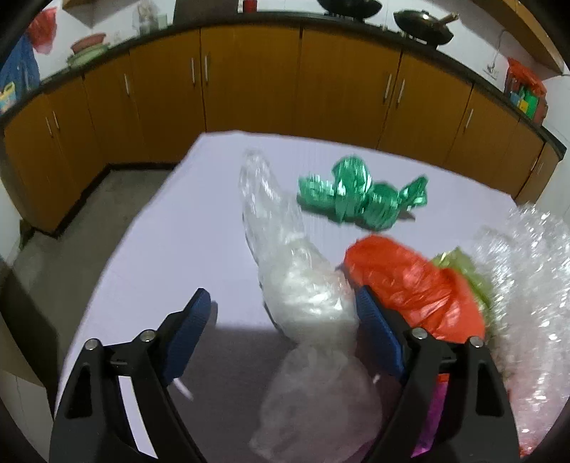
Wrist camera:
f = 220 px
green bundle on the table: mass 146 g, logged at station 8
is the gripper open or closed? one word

Open

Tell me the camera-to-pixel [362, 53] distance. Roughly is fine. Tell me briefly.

That's 22 inches.

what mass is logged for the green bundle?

146 g

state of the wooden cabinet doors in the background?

all shut

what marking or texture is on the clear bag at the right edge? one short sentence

It's crinkled see-through plastic with shiny highlights.

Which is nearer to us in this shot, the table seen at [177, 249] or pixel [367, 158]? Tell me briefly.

That's the table seen at [177, 249].

